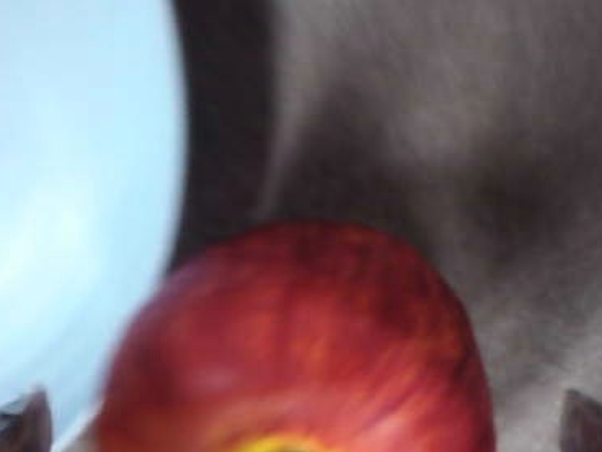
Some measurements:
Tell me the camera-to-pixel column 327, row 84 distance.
approximately 15.9cm
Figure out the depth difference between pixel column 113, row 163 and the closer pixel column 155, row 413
approximately 6.2cm
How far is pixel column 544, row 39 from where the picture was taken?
approximately 15.0cm
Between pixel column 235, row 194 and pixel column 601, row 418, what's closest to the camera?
pixel column 601, row 418
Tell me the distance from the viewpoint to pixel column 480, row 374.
approximately 11.5cm
